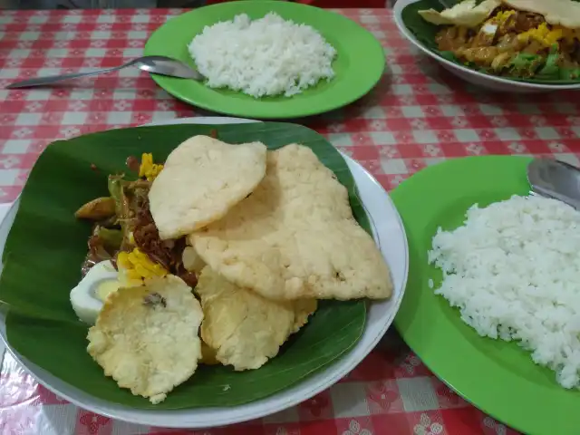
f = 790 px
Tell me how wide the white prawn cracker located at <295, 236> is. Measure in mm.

105 millimeters.

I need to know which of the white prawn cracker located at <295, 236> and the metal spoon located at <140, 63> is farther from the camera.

The metal spoon.

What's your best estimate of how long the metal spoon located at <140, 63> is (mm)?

163 millimeters.

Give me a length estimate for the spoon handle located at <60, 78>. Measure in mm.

105 millimeters.

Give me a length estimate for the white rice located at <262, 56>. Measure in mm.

126 millimeters.

